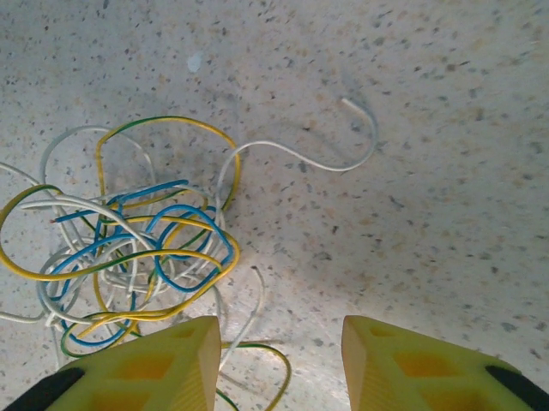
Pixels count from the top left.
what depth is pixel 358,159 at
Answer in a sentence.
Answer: Pixel 358,159 appears at a camera distance of 13.4 cm.
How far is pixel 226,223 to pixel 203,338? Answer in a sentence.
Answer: Taking depth into account, pixel 226,223 and pixel 203,338 are 7.9 cm apart.
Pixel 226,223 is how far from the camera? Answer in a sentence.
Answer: The camera depth at pixel 226,223 is 15.3 cm.
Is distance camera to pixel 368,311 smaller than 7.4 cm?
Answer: Nope.
